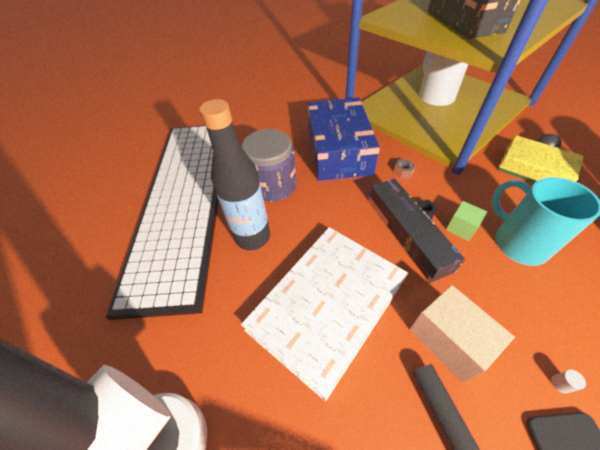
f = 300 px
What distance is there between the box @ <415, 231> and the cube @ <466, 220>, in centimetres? The box @ <415, 231> and the cube @ <466, 220> are 8.1 cm apart.
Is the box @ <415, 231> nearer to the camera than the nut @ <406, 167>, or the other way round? Measured from the camera, the closer of the nut @ <406, 167> and the box @ <415, 231> is the box.
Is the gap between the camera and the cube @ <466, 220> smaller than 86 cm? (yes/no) Yes.
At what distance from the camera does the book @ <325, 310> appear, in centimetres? The z-distance from the camera to the book @ <325, 310> is 39.3 cm.
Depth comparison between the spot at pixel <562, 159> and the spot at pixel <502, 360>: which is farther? Of the spot at pixel <562, 159> and the spot at pixel <502, 360>, the more distant from the viewpoint is the spot at pixel <562, 159>.
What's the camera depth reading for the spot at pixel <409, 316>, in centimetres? Relative to the camera, the spot at pixel <409, 316> sits at a depth of 40.5 cm.
